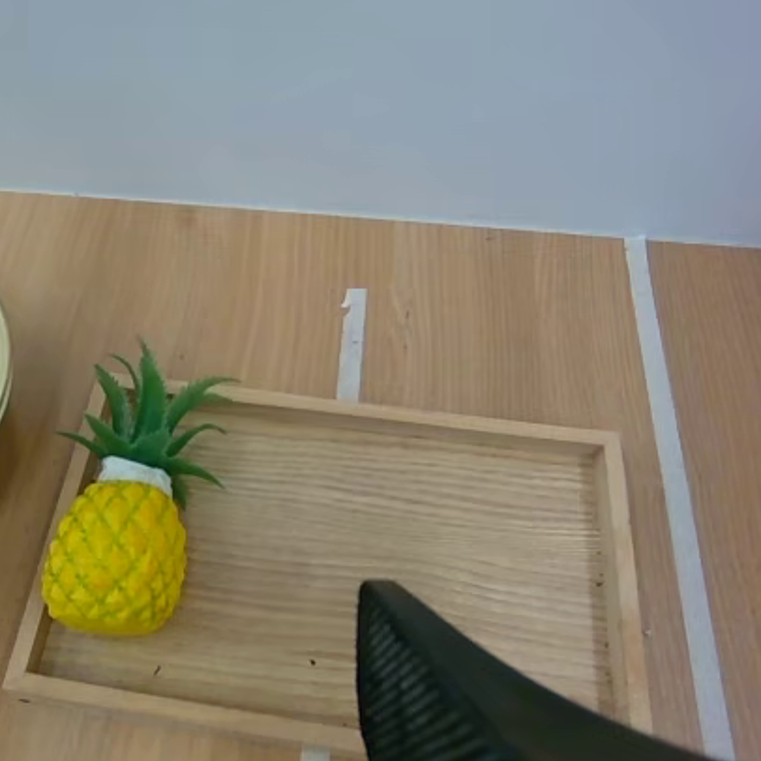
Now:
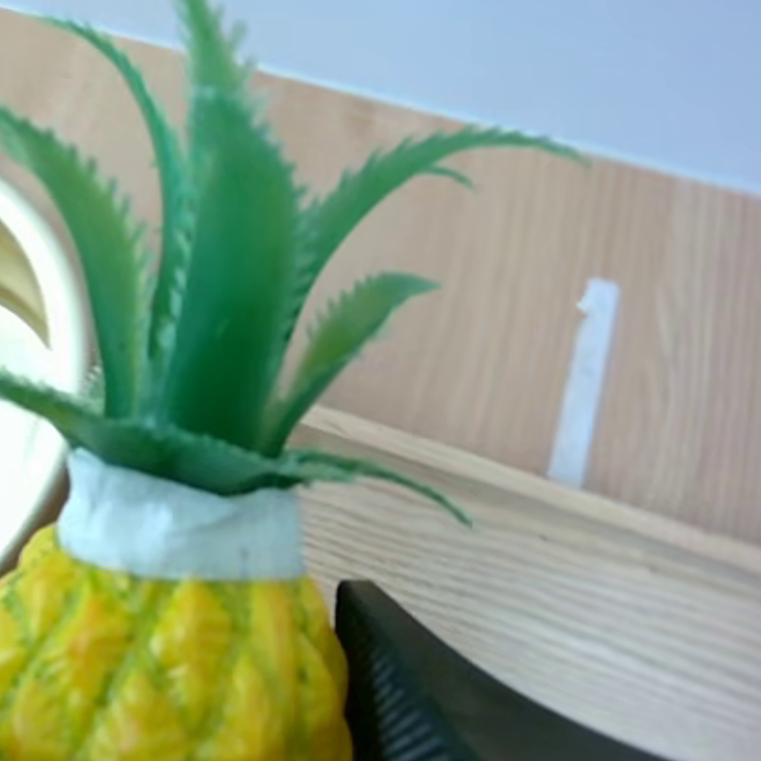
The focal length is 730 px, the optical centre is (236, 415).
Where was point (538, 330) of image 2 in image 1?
[317, 323]
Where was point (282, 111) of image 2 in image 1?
[134, 219]
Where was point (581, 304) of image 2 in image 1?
[344, 304]
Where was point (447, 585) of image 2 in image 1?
[272, 478]
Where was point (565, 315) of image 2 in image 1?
[334, 312]
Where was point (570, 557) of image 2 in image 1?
[350, 448]
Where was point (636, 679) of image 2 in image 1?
[402, 513]
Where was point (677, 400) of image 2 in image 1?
[412, 349]
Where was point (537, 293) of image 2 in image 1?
[313, 301]
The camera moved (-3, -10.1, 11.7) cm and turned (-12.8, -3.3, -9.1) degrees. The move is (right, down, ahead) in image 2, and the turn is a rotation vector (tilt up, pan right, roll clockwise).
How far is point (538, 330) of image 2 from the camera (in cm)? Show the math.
Match in image 1: (317, 323)
Lens distortion: small
With the camera's turn undone = (317, 323) rotated by (12.8, 3.3, 9.1) degrees = (393, 167)
Parallax in y = 167 - 330 = -163 px
Pixels from centre = 167 - 415 = -248 px
Depth = (focal length * move down - pixels from centre * move ahead) / parallax = (730 * (-10.1) - (-248) * 11.7) / (-163) = (-7373 - (-2901.6)) / (-163) = -4471.4 / (-163) = 27.4 cm
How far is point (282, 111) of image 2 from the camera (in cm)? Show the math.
Match in image 1: (134, 219)
Lens distortion: small
With the camera's turn undone = (134, 219) rotated by (12.8, 3.3, 9.1) degrees = (218, 20)
Parallax in y = 20 - 111 = -91 px
Pixels from centre = 20 - 415 = -395 px
Depth = (focal length * move down - pixels from centre * move ahead) / parallax = (730 * (-10.1) - (-395) * 11.7) / (-91) = (-7373 - (-4621.5)) / (-91) = -2751.5 / (-91) = 30.2 cm
